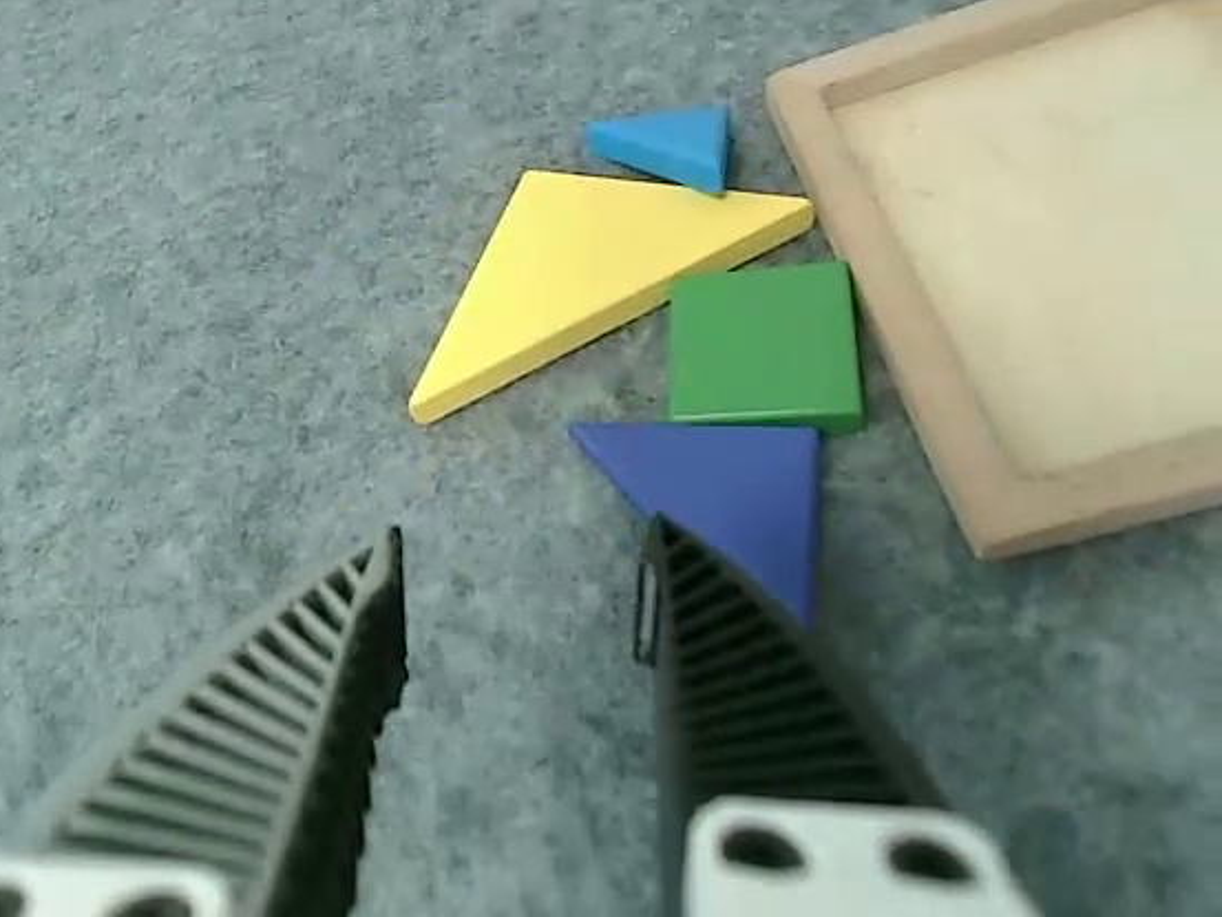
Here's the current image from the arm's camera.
Q1. How far should the jaws open to grab the green square, in mm?
A1. 34 mm

Q2. Tell me the distance between the camera and the small blue triangle near <666, 142>. Use mm.
A2. 212 mm

Q3. Which is closer to the camera if you compare the dark blue triangle near <725, 500> and the yellow triangle near <582, 264>?
A3. the dark blue triangle

